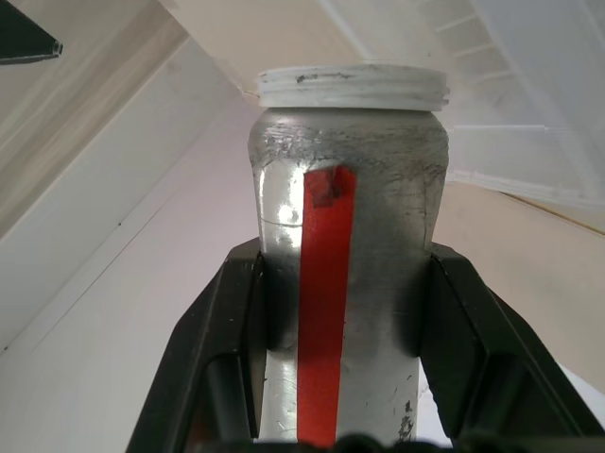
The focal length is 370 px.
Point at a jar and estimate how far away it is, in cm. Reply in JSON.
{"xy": [345, 188], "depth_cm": 6.6}
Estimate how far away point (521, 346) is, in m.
0.06
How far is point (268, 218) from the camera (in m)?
0.07
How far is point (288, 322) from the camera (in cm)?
8.0
